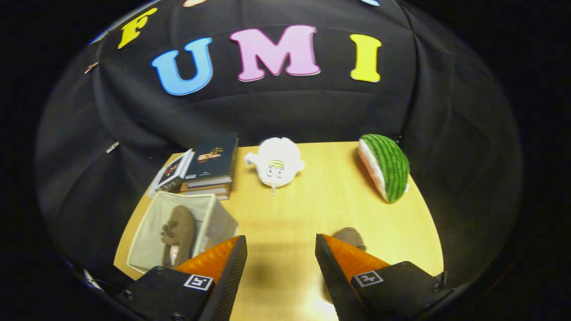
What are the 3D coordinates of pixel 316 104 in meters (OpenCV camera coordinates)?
(0.145, -0.302, 0.742)

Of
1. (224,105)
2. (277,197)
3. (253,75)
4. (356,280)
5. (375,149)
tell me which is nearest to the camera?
(356,280)

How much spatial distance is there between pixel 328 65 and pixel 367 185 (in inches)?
23.03

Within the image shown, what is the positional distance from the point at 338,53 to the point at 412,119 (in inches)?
23.76

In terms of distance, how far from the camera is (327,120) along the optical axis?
799mm

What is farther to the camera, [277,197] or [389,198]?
[277,197]

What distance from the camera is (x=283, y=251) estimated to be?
14.65 inches

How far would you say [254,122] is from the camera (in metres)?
0.790

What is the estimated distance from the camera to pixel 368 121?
2.653ft

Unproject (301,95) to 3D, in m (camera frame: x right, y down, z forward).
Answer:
(0.074, -0.339, 0.709)

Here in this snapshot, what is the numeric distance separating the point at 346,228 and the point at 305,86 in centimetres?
65.1

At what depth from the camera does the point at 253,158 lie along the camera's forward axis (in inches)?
21.45

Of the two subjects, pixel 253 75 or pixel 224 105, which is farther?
pixel 224 105

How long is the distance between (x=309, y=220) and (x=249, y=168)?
1.101ft

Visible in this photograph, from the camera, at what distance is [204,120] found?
0.760 meters

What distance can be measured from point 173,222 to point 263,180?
1.017ft

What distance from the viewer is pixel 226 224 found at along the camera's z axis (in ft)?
1.214

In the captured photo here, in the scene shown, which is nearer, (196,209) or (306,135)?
(196,209)

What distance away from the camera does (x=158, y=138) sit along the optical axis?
781 mm

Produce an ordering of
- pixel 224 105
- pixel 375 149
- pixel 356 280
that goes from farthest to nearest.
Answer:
pixel 224 105 > pixel 375 149 > pixel 356 280

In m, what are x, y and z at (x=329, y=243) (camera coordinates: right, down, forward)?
(0.038, 0.079, 0.121)

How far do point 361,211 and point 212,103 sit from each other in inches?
31.06

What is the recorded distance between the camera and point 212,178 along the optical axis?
460 mm
